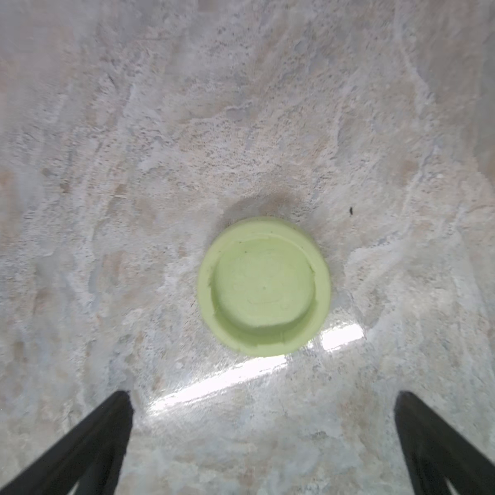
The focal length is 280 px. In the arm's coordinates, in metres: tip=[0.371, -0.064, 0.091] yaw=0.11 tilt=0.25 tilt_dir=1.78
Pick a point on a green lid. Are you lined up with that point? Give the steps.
Green lid: at (263, 289)
Where the gripper would land: (272, 304)
Error right in the image ~ -0.006 m
Error up in the image ~ 0.009 m
Image right, in the arm's axes = (cos(yaw), sin(yaw)) = (cos(0.11), sin(0.11)) = (0.994, 0.110)
Image up, in the arm's axes = (-sin(yaw), cos(yaw)) = (-0.110, 0.994)
Move = error right * image right + error up * image up = -0.006 * (0.994, 0.110) + 0.009 * (-0.110, 0.994) = (-0.007, 0.008) m
Target = tip + move = (0.371, -0.064) + (-0.007, 0.008) = (0.364, -0.056) m
Distance to move = sqrt((-0.007)**2 + 0.008**2) = 0.011 m
Lined up (within 0.02 m)? 0.011 < 0.02, so yes
